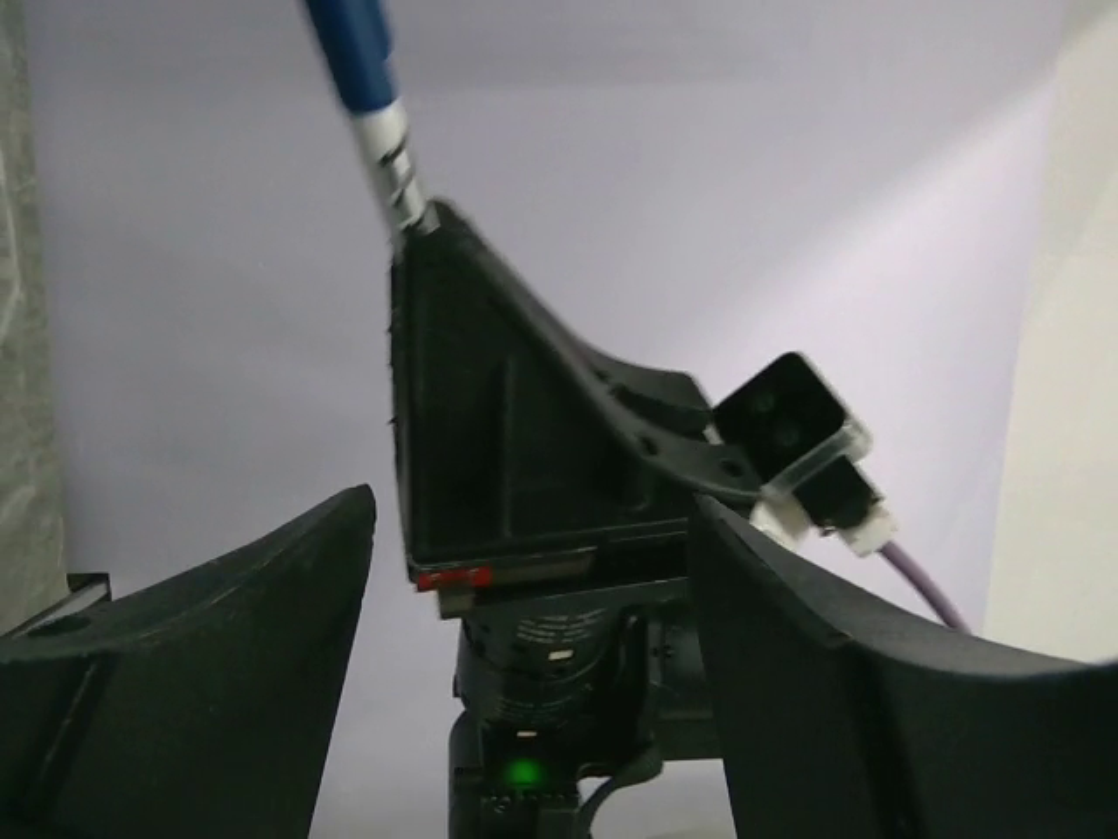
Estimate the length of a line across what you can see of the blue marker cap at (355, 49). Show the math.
Actual size: about 1.2 cm
Edge pixels: (327, 60), (390, 37)
Size in the image = sqrt((390 - 327)^2 + (60 - 37)^2) = 67 px
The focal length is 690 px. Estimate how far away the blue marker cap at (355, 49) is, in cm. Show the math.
Distance = focal length * actual size / size in the image = 690 * 1.2 / 67 = 12.4 cm
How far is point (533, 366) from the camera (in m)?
0.16
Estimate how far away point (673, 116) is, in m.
0.58
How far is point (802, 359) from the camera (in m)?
0.24
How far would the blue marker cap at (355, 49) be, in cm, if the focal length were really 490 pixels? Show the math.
Distance = focal length * actual size / size in the image = 490 * 1.2 / 67 = 8.8 cm
